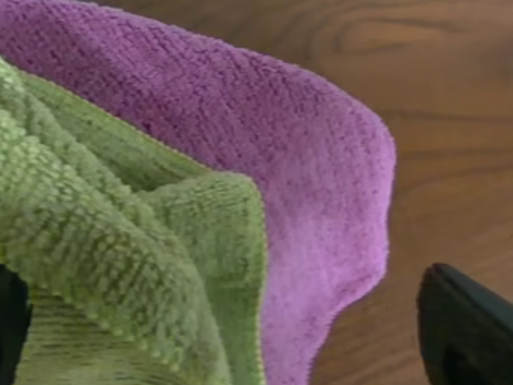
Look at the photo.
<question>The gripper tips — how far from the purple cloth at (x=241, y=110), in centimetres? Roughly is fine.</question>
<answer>9 cm</answer>
